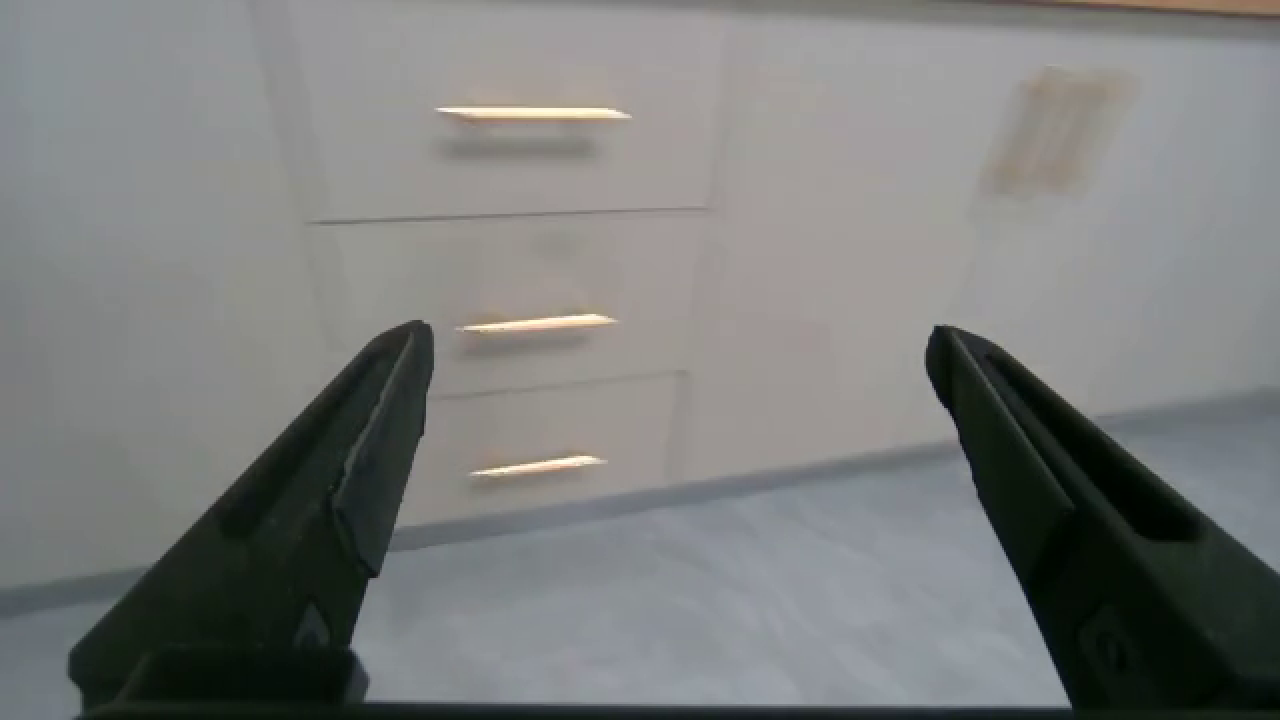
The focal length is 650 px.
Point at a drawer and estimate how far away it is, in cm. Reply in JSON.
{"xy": [385, 61], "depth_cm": 54.0}
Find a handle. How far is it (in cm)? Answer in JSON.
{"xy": [575, 461], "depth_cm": 91.4}
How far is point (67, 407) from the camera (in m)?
0.656
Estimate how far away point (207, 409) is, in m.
0.701
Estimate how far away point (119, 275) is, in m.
0.587
